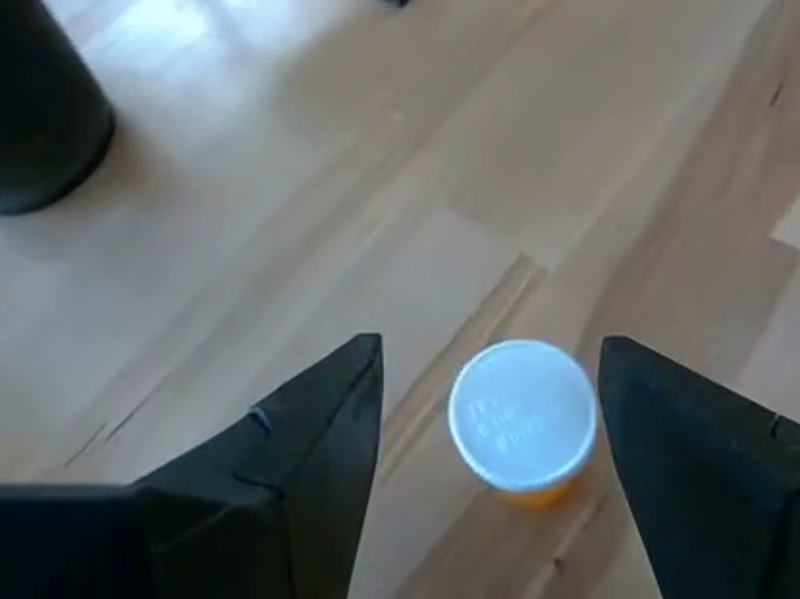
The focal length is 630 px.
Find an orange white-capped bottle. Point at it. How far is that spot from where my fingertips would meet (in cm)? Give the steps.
Where the fingertips would meet: pixel (503, 366), depth ~ 11.0 cm
Orange white-capped bottle: pixel (523, 416), depth ~ 11.0 cm
Ahead = object depth - fingertip depth = 11.0 - 11.0 = 0.0 cm
Right of the fingertips ~ 0.4 cm
Down from the fingertips ~ 0.9 cm
Distance = sqrt(ahead**2 + right**2 + down**2) = sqrt(0.0**2 + 0.4**2 + 0.9**2) = 1.0 cm
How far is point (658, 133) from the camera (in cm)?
20.4
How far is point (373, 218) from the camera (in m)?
0.204
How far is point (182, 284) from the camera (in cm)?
20.2
